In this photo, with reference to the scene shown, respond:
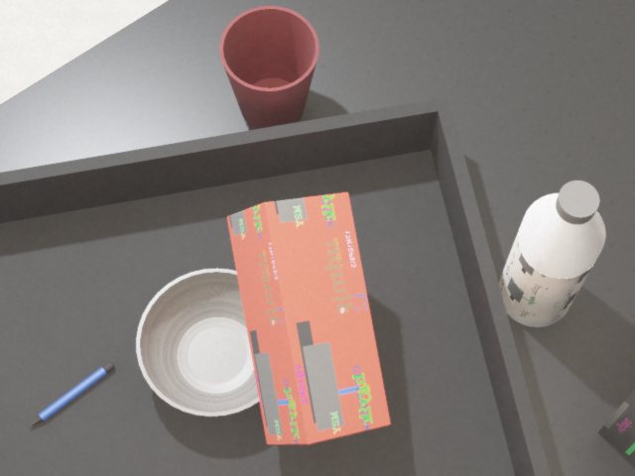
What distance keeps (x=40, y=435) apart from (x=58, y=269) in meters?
0.149

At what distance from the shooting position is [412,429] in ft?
3.382

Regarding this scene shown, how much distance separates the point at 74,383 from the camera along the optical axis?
41.13 inches

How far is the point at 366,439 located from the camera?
40.44 inches

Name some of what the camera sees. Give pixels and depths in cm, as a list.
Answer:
- bowl (198, 345): 105.4 cm
- cup (270, 62): 114.3 cm

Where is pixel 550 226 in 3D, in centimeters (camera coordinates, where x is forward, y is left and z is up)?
(93.2, -17.5, 0.9)

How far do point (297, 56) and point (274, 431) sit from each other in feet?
1.145

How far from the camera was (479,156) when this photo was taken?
1136 mm

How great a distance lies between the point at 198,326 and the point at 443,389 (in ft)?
0.703

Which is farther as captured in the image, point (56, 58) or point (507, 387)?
point (56, 58)

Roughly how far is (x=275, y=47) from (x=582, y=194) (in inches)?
13.68

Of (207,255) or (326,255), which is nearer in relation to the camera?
(326,255)

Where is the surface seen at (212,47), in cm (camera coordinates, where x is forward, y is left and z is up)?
(118.0, 10.0, 18.2)

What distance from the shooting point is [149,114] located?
3.775 ft

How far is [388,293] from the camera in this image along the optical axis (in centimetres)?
107.9

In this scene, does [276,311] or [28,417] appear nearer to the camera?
[276,311]

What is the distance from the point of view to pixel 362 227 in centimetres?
110.3

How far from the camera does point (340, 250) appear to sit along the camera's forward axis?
97.0cm
